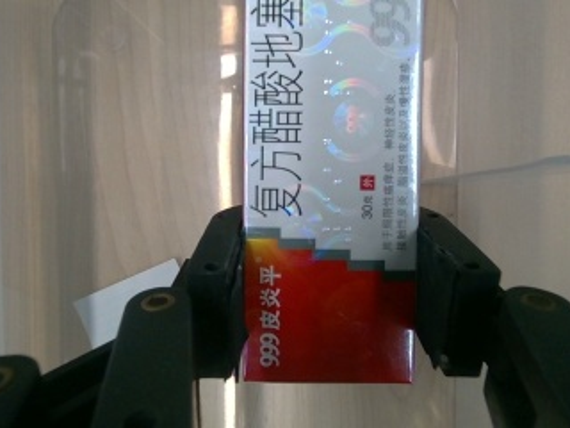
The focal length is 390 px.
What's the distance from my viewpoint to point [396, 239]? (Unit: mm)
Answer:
roughly 84 millimetres
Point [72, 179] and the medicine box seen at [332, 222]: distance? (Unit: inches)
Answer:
roughly 5.4 inches
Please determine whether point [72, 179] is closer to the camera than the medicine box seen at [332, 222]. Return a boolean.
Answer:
false
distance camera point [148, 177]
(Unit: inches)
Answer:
roughly 6.6 inches
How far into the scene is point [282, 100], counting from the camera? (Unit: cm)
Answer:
roughly 8.4 centimetres
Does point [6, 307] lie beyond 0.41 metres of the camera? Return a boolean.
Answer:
false
